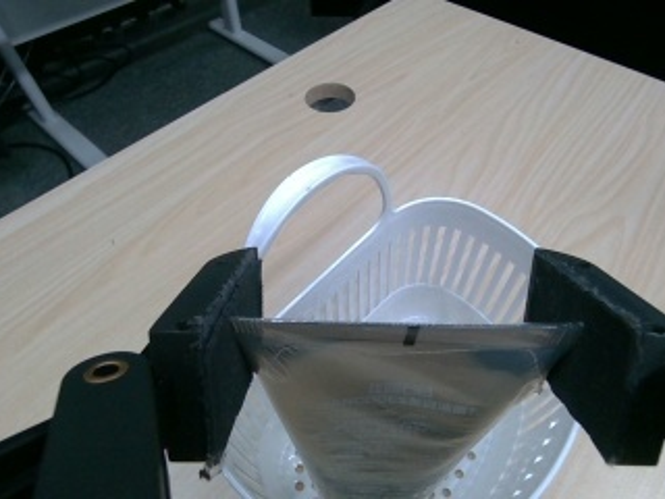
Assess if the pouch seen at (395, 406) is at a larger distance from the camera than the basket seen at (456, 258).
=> No
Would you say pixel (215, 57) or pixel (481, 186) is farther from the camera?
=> Pixel (215, 57) is the farther one.
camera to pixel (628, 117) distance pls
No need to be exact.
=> That's 41cm.
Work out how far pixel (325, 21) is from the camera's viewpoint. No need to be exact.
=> Close to 186cm.
